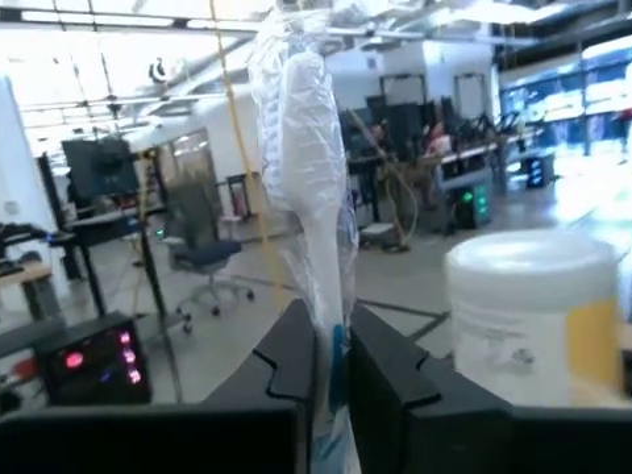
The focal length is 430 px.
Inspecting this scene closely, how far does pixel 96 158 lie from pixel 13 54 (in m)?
2.205

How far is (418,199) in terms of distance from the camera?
4576mm

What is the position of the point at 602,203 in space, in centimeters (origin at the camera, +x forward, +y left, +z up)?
(436.1, -280.2, 32.7)

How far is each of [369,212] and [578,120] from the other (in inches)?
104.49

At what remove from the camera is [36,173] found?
401.6 cm

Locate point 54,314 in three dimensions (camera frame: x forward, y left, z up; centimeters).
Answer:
(221.0, 142.3, -42.0)

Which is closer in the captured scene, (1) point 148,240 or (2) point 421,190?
(1) point 148,240

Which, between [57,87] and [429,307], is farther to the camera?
[57,87]

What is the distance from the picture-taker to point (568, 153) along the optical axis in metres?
5.159

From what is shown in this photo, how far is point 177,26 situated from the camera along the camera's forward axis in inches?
162.89

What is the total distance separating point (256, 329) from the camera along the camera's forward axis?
2926 mm

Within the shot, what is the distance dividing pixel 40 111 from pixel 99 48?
2.923ft

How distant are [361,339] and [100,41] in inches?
202.28

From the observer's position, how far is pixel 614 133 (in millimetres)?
5007

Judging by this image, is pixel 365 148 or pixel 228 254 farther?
pixel 365 148

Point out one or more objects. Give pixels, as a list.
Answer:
- clear plastic wrapper (307, 171)

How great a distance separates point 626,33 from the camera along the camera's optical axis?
492.0 cm

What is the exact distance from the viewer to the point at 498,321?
0.276 meters
